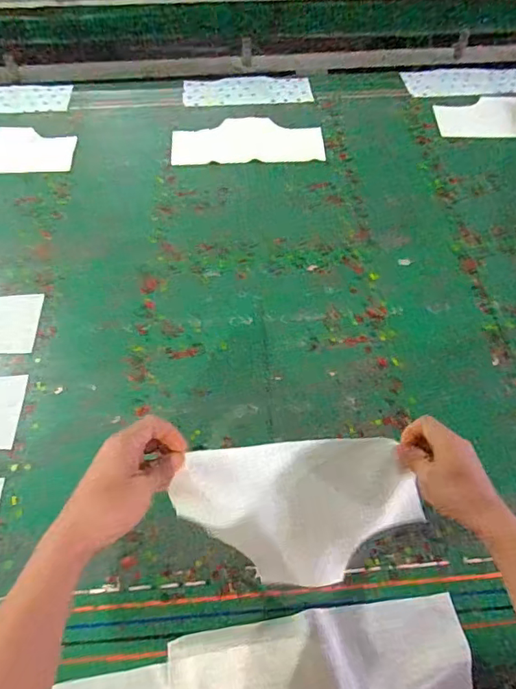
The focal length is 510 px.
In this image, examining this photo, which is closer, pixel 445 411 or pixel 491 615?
pixel 491 615

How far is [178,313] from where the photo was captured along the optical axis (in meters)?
0.775

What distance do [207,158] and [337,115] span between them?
295 millimetres

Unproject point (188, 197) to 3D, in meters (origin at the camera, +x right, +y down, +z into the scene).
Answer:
(-0.125, -0.264, 0.924)

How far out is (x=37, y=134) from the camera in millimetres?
1080

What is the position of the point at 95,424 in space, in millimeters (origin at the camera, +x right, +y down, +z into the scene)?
(-214, 106, 677)

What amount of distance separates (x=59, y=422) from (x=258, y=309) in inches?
12.56

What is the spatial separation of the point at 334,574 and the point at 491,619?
16.4 centimetres

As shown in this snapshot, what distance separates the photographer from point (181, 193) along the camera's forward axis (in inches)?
36.79

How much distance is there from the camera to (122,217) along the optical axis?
0.902 meters

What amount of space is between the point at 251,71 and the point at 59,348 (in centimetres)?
84.8

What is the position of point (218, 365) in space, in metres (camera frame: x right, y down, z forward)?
(-0.055, 0.030, 0.721)

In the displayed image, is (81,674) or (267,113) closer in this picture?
(81,674)

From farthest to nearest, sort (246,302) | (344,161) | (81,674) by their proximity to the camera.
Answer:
(344,161)
(246,302)
(81,674)

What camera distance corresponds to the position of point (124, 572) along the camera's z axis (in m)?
0.566

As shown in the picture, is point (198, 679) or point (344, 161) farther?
point (344, 161)

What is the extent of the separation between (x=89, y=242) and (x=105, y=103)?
1.553ft

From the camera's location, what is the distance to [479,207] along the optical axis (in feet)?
2.997

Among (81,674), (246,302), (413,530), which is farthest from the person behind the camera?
(246,302)

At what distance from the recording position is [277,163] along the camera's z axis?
0.985 metres

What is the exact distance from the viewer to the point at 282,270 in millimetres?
819

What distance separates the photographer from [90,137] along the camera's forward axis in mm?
1066

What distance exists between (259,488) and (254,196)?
568 mm
